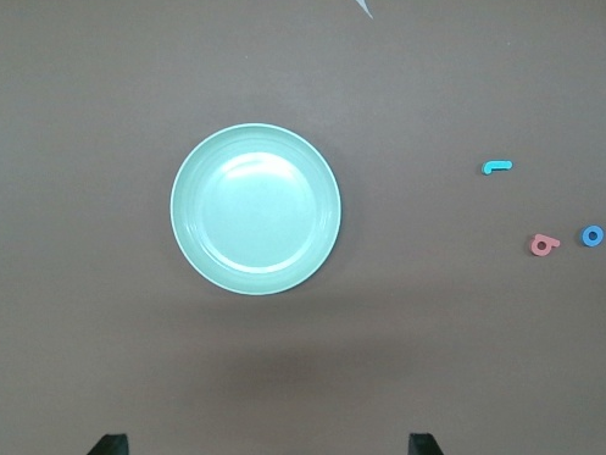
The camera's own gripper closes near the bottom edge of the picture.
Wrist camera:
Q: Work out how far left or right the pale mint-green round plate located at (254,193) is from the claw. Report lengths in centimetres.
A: My estimate is 4.5cm left.
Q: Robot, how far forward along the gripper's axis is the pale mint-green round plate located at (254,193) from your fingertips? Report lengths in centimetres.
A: Around 41.2cm to go.
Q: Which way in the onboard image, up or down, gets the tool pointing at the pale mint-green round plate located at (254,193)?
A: Go up.
